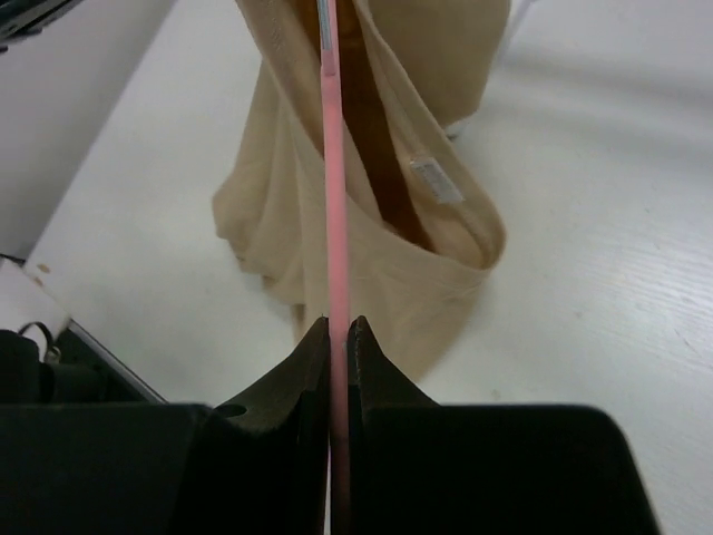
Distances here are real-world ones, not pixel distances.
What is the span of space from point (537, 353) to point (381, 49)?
0.775ft

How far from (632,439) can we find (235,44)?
1.926 ft

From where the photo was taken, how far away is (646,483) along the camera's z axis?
0.270 m

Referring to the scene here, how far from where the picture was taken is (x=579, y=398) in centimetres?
29.8

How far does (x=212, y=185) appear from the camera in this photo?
50.1 centimetres

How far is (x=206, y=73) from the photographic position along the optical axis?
0.564 meters

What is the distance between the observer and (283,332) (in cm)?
40.7

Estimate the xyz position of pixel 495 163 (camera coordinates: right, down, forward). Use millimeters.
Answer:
(115, -91, 371)

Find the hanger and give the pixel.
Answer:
(332,201)

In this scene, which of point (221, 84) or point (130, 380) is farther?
point (221, 84)

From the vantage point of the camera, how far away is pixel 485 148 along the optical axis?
1.240 ft

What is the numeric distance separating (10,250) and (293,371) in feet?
2.463

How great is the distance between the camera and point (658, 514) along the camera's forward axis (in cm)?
26.4

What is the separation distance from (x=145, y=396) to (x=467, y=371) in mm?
324

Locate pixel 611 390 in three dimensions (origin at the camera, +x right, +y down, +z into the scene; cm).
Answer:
(16.9, 8.0, 29.2)

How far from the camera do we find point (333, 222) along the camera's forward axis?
0.138 meters

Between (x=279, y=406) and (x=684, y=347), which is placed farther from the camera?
(x=684, y=347)

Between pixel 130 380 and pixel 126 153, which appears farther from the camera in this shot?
pixel 126 153
